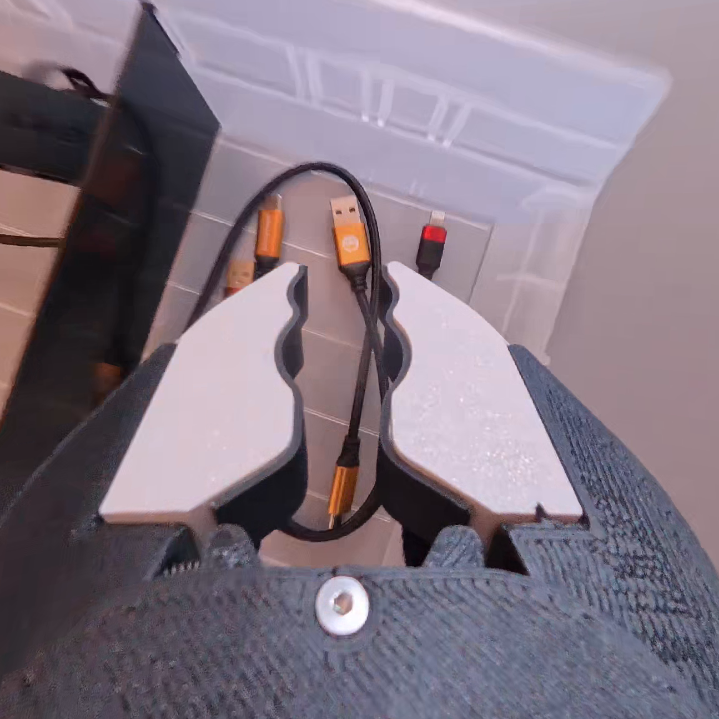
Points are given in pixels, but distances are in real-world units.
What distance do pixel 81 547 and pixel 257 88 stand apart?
143 mm

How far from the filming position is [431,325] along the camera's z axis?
0.331ft

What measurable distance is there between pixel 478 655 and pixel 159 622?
34 millimetres

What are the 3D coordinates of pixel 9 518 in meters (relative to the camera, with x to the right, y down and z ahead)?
(-0.048, 0.021, 0.064)

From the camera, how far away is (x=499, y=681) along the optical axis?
5.0 centimetres

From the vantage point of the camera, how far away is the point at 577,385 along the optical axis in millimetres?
206

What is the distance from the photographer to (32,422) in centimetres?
13.8

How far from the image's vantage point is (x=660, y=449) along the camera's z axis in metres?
0.21

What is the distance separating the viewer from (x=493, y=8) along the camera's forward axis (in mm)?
185

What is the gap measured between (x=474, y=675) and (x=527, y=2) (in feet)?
0.80

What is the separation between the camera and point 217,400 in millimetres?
82

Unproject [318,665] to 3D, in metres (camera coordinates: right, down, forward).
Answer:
(-0.004, 0.030, 0.050)

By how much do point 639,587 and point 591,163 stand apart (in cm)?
11.7

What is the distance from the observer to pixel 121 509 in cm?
6.6

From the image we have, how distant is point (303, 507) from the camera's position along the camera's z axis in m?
0.21

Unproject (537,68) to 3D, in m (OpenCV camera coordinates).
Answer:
(0.042, -0.070, 0.099)

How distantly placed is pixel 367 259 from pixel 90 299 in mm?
106
